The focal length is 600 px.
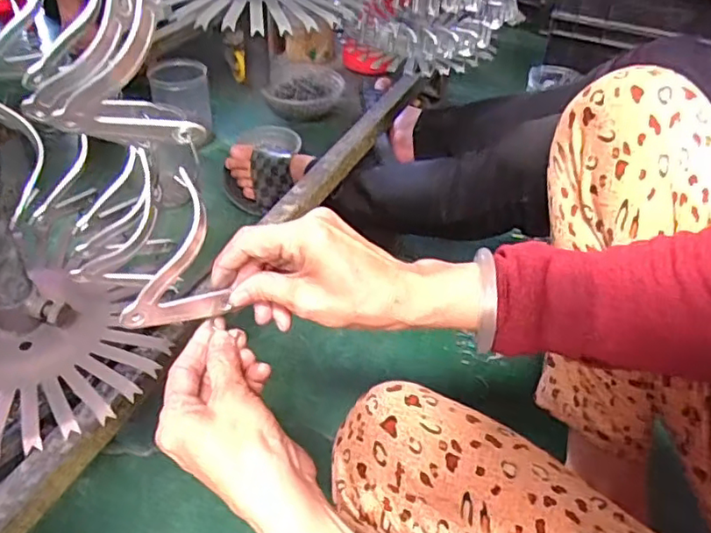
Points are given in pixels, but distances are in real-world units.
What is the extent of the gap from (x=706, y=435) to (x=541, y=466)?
0.485 ft

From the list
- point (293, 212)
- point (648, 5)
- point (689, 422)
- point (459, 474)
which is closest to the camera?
point (459, 474)

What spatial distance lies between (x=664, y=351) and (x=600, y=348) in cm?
3.3

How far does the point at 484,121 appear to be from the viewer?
1010mm

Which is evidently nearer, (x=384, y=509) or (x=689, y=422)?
(x=384, y=509)

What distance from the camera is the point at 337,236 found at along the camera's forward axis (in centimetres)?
34.8

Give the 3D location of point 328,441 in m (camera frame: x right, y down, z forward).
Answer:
(-0.031, 0.199, 0.686)

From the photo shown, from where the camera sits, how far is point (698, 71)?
992 mm

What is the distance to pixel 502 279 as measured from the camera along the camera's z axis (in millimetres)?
350

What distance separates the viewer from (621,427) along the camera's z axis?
0.514m

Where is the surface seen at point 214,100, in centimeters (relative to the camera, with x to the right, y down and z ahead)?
(-26.6, -31.3, 113.4)

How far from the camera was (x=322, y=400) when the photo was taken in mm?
711

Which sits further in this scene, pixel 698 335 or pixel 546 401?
pixel 546 401

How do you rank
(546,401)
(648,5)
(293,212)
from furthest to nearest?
(648,5) > (293,212) > (546,401)

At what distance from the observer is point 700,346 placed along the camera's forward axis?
12.89 inches

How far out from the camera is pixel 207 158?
3.623ft

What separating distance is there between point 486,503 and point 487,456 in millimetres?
31

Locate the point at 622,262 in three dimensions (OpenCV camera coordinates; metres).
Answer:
(0.152, -0.002, 0.343)

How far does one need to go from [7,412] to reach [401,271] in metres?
0.268

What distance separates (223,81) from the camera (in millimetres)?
1123

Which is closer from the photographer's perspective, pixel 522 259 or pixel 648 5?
pixel 522 259

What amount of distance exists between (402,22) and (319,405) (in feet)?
1.502

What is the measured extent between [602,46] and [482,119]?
28.0 cm
